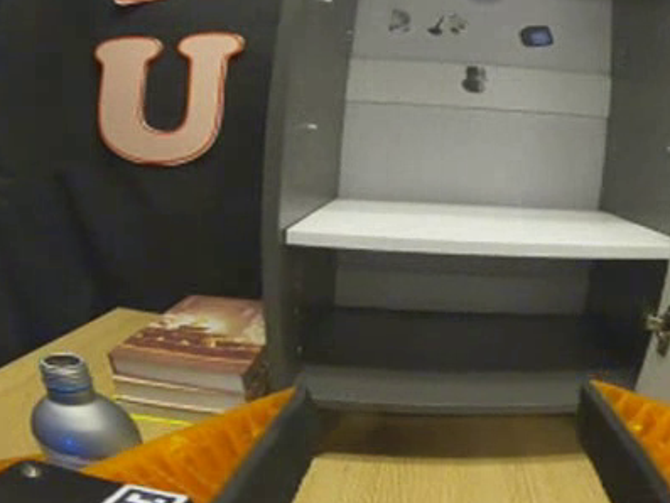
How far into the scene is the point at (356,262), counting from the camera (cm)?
92.8 cm.
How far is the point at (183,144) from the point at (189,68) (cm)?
17.3 cm.
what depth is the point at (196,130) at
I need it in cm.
102.6 cm.
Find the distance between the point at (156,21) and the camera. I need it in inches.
39.1 in.
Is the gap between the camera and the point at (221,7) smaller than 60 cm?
No.
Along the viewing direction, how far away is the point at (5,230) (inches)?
45.4 in.
